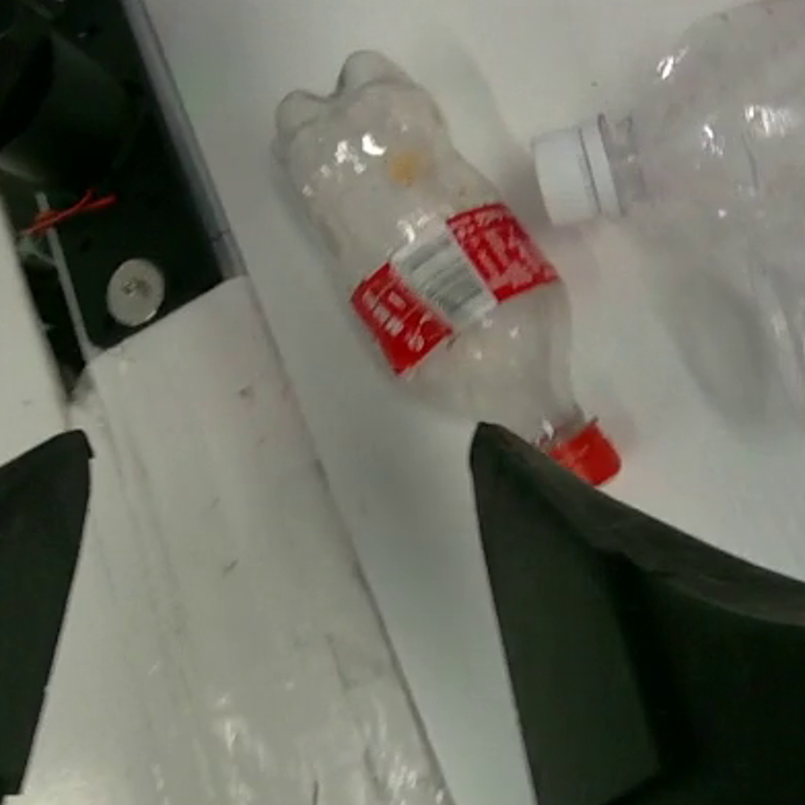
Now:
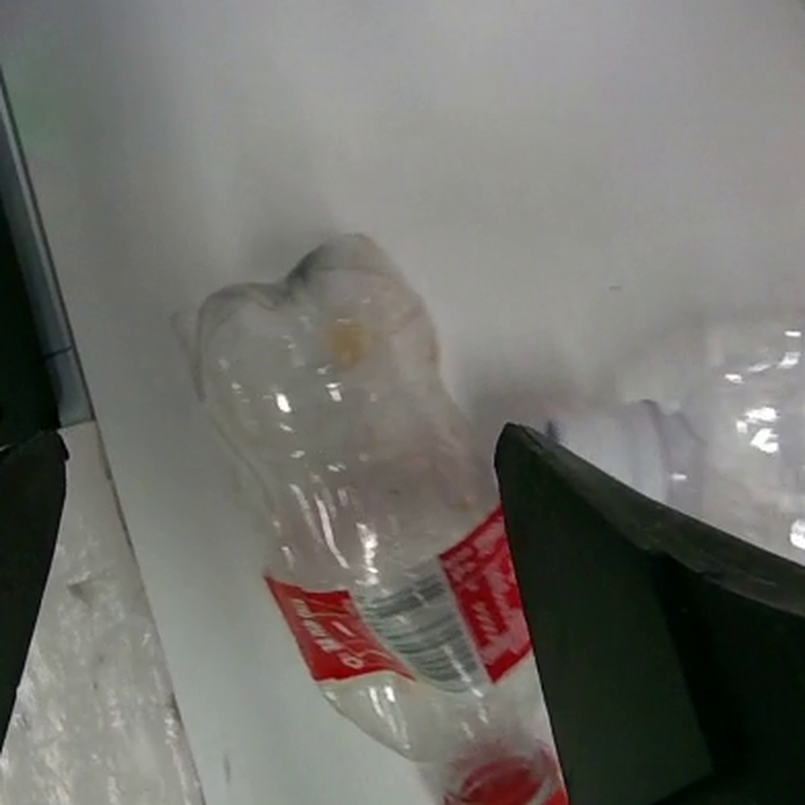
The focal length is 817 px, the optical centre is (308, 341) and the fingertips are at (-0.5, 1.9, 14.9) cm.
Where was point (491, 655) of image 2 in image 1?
[494, 284]
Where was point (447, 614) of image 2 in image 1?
[457, 257]
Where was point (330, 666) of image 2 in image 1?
[402, 352]
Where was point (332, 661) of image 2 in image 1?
[402, 347]
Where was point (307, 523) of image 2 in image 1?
[361, 235]
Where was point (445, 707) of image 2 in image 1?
[483, 352]
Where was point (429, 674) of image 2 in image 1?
[454, 306]
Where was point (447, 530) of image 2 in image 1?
[451, 207]
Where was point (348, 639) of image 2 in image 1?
[404, 312]
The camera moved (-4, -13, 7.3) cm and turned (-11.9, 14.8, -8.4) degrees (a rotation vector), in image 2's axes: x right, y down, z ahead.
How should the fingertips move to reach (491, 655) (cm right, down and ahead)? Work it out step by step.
Match in image 1: (494, 284)
Lens distortion: small
With the camera's turn undone = (494, 284) rotated by (11.9, -14.8, 8.4) degrees = (301, 125)
Parallax in y = 125 - 655 = -530 px
Pixels from centre = 125 - 341 = -216 px
Depth = (focal length * move down - pixels from centre * move ahead) / parallax = (817 * (-13) - (-216) * 7.3) / (-530) = (-10621 - (-1576.8)) / (-530) = -9044.2 / (-530) = 17.1 cm
Right of the camera = (x - centre x) * depth / focal length = (491 - 308) * 17.1 / 817 = 3.8 cm
Down from the camera = (y - centre y) * depth / focal length = (655 - 341) * 17.1 / 817 = 6.6 cm
From the fingertips = (right, down, depth) - fingertips = (3.8, 6.6, 17.1) - (-0.5, 1.9, 14.9) = (4.3, 4.7, 2.2) cm
Would closing now pinch that exact spot? no
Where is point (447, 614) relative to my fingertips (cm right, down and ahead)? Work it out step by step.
Match in image 1: (457, 257)
Lens distortion: small
With the camera's turn undone = (457, 257) rotated by (11.9, -14.8, 8.4) degrees = (270, 90)
Parallax in y = 90 - 614 = -524 px
Pixels from centre = 90 - 341 = -251 px
Depth = (focal length * move down - pixels from centre * move ahead) / parallax = (817 * (-13) - (-251) * 7.3) / (-524) = (-10621 - (-1832.3)) / (-524) = -8788.7 / (-524) = 16.8 cm
Right of the camera = (x - centre x) * depth / focal length = (447 - 308) * 16.8 / 817 = 2.9 cm
Down from the camera = (y - centre y) * depth / focal length = (614 - 341) * 16.8 / 817 = 5.6 cm
From the fingertips = (right, down, depth) - fingertips = (2.9, 5.6, 16.8) - (-0.5, 1.9, 14.9) = (3.4, 3.7, 1.9) cm
Would closing now pinch that exact spot? no
